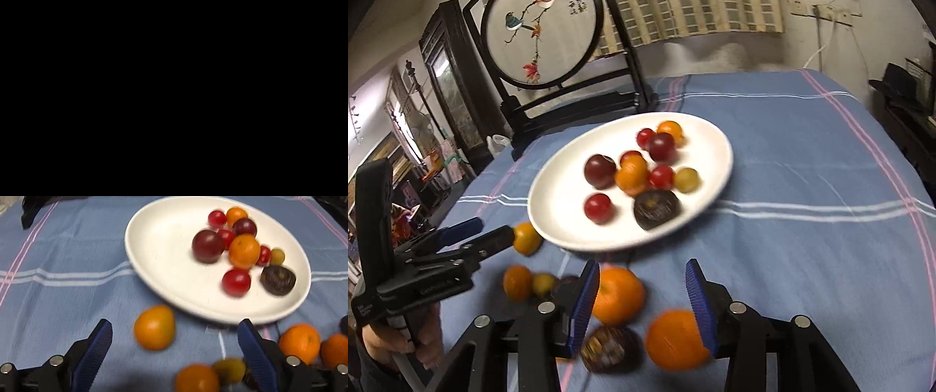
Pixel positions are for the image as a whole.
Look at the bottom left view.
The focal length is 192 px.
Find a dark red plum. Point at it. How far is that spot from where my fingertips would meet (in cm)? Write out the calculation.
Where the fingertips would meet: at (174, 322), depth ≈ 13.1 cm
Dark red plum: at (208, 246), depth ≈ 22.0 cm
Ahead = object depth - fingertip depth = 22.0 - 13.1 = 8.9 cm
Right of the fingertips ≈ 3.9 cm
Down from the fingertips ≈ -6.5 cm
Total distance = √(ahead² + right² + down²) = √(8.9² + 3.9² + (-6.5)²) = 11.7 cm
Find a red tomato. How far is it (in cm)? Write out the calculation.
Location: (236, 282)
Opposite edges: (221, 280), (250, 285)
Size in the image = √((250 - 221)² + (285 - 280)²) = 29 px
Real size ≈ 3.2 cm
Depth = focal length · real size / size in the image = 192 · 3.2 / 29 = 21.2 cm
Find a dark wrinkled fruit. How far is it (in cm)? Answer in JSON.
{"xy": [278, 280], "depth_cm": 20.1}
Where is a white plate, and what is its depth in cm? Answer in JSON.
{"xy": [158, 235], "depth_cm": 27.0}
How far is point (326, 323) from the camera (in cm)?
18.7
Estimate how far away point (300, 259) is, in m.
0.236
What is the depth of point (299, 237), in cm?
32.4
